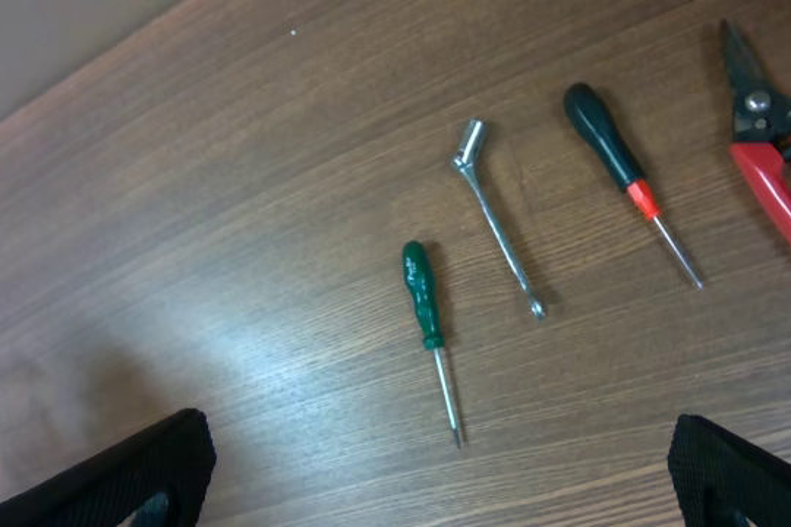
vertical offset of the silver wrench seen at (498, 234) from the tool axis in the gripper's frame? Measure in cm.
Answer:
down by 4.3
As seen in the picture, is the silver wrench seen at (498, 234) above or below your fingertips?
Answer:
above
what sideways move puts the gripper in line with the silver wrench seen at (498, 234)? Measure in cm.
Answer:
right by 3.7
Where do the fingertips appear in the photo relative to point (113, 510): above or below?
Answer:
above
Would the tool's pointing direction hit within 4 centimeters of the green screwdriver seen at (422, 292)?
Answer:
no
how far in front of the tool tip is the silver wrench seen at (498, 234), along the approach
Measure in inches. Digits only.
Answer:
8.7
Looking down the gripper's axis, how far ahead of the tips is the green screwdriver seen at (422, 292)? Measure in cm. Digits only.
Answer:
20.4
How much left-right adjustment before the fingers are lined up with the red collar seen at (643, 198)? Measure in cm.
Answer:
right by 12.0
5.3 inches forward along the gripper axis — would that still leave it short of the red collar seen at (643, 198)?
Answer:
yes
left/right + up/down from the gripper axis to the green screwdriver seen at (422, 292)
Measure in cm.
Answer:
left by 1.3, then down by 7.6
